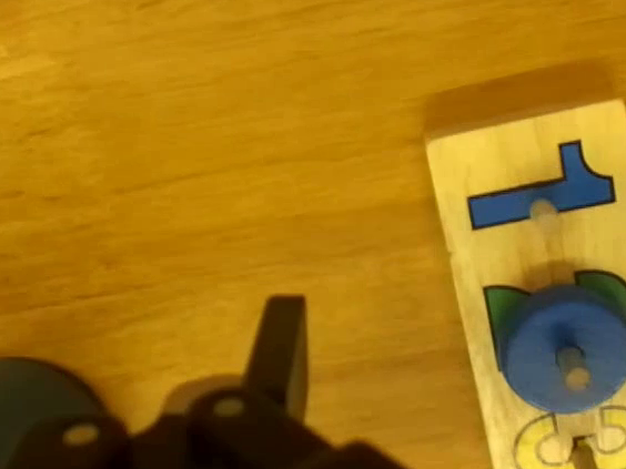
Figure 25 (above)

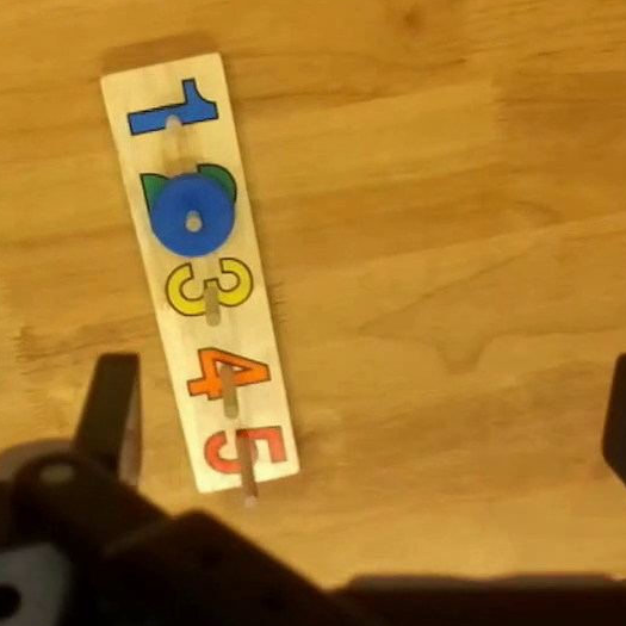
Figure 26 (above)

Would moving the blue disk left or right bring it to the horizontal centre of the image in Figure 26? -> right
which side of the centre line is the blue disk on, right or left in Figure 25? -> right
